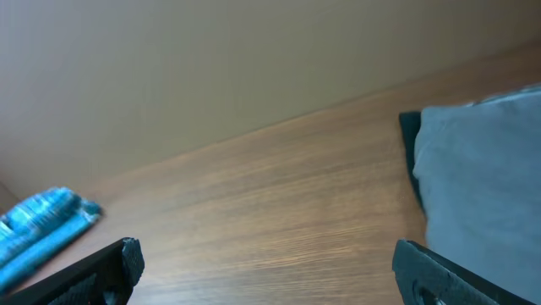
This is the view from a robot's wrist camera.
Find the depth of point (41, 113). About 0.690 meters.
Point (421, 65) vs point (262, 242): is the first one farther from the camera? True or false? True.
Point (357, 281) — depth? About 0.261 meters.
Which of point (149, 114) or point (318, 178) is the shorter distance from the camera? Point (318, 178).
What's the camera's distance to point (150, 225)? About 0.485 meters.
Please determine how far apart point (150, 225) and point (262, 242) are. About 0.243 meters.
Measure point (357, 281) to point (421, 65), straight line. About 0.455 meters.
